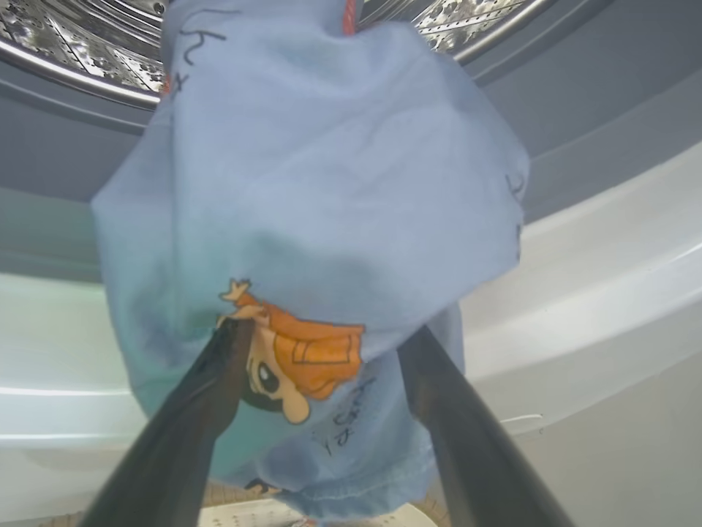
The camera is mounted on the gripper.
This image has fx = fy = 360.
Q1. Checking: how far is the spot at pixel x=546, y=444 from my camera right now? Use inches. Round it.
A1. Roughly 16 inches.

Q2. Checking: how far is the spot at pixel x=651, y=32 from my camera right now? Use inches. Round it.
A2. Roughly 4 inches.

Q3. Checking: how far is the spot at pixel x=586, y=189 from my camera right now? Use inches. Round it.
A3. Roughly 4 inches.

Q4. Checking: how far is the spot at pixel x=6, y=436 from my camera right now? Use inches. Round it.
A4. Roughly 5 inches.

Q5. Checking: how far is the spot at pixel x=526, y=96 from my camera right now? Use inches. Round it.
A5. Roughly 5 inches.

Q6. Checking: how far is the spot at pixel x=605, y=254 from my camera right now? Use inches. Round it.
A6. Roughly 6 inches.

